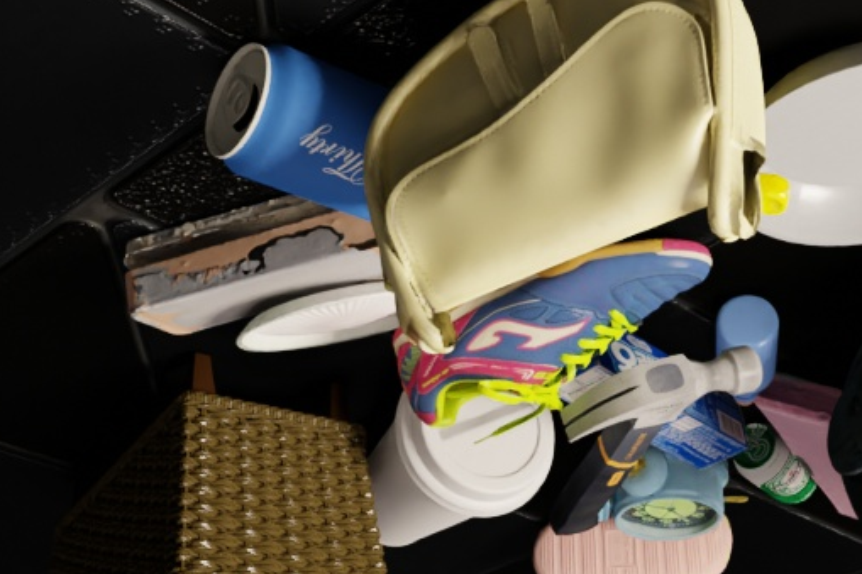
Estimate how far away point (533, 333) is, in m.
1.075
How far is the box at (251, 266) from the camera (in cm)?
105.0
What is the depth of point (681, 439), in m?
1.239
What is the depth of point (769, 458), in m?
1.395
